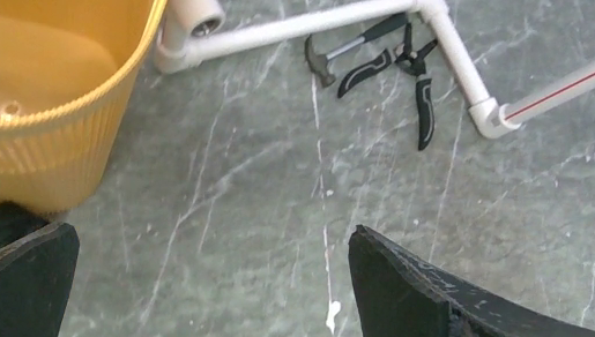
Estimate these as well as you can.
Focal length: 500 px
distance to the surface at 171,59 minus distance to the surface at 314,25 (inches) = -4
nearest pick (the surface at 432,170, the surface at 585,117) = surface at 432,170
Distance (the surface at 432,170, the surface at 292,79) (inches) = 8
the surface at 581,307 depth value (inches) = 26
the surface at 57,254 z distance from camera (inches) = 5
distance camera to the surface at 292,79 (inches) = 24
